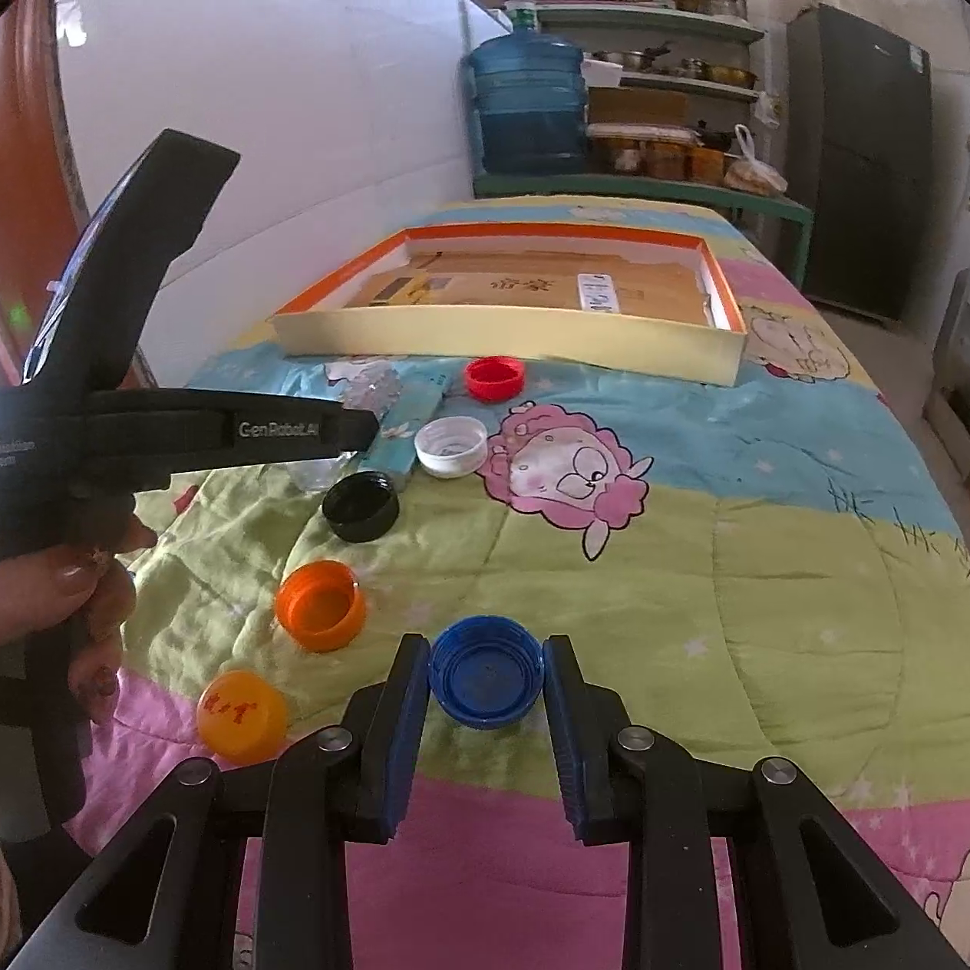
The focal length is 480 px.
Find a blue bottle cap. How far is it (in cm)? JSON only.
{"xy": [487, 666], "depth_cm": 12.4}
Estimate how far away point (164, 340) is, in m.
0.28
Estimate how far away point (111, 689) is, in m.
0.11
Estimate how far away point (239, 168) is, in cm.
29.8
